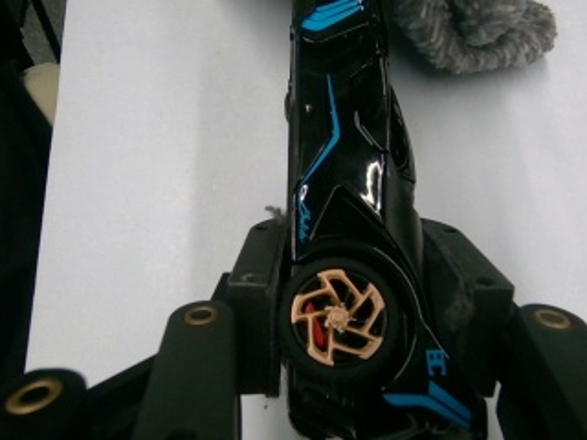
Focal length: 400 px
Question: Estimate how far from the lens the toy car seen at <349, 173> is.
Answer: 3.1 inches

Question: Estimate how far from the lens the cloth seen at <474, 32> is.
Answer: 5.9 inches

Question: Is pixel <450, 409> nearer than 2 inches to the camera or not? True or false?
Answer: False

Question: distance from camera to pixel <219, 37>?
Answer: 7.0 inches

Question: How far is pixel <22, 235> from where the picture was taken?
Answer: 8.3 inches

